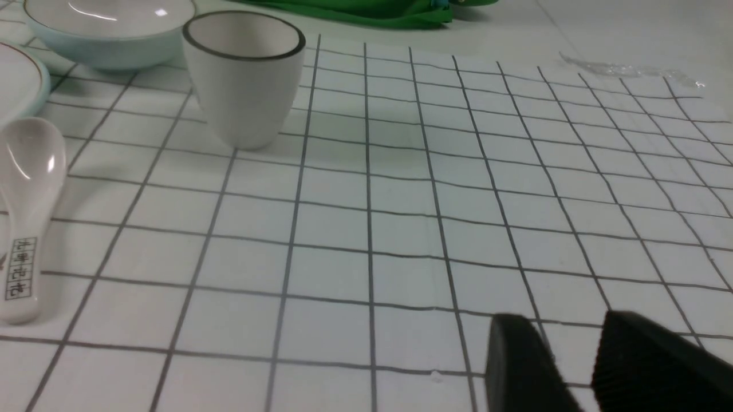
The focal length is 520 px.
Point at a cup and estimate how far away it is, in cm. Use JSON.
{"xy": [243, 44], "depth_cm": 36.8}
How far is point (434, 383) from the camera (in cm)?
25.0
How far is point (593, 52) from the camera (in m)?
0.63
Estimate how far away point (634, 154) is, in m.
0.45
